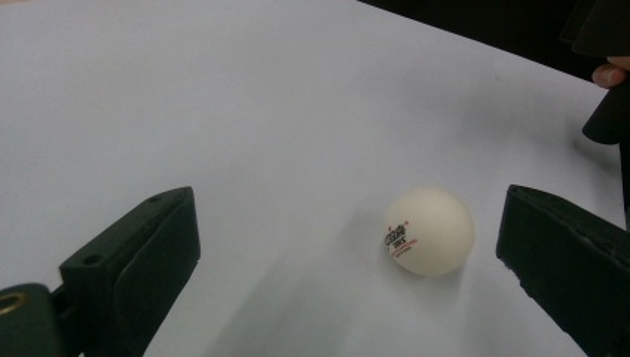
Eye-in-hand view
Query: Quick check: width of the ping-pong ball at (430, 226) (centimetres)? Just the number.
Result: 3.7
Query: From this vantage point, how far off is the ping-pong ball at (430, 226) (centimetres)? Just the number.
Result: 13.3
